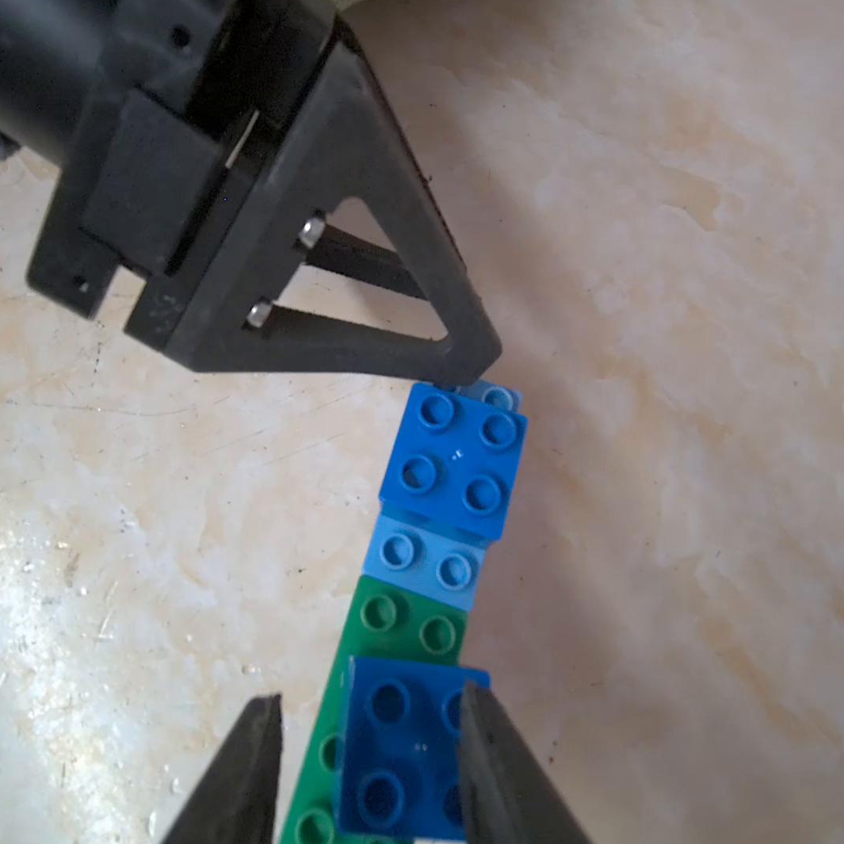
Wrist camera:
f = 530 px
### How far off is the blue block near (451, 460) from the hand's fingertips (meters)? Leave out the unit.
0.065

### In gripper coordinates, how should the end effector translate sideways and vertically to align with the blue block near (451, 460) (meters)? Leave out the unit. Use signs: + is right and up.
0.021, 0.020

